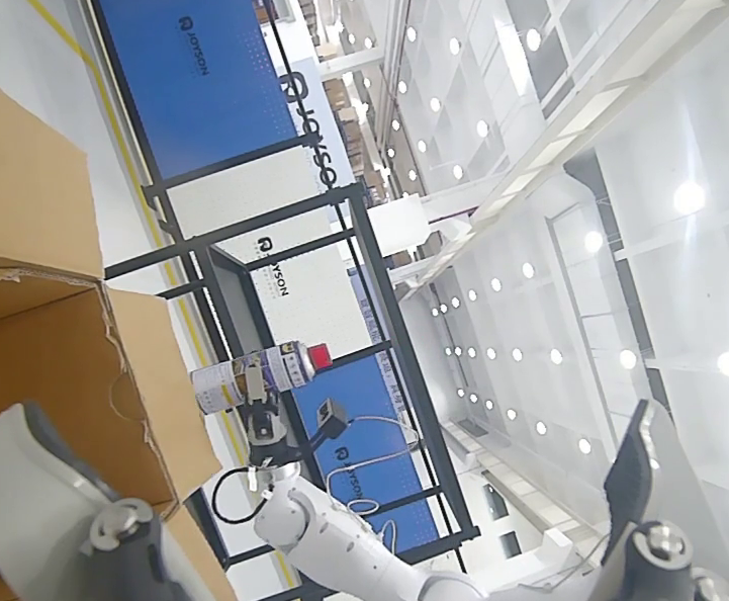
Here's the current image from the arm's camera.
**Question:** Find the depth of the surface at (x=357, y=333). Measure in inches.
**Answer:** 129.0 inches, roughly.

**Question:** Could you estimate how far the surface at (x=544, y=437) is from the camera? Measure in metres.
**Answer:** Maybe 6.126 metres.

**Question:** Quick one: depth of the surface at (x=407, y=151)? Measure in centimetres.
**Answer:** Close to 642.0 centimetres.

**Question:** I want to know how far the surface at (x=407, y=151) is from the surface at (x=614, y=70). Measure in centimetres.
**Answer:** I'd say 274.9 centimetres.

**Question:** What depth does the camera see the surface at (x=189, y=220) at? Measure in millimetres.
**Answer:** Roughly 3368 millimetres.

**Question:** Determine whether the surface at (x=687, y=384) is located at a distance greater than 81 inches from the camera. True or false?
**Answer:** true

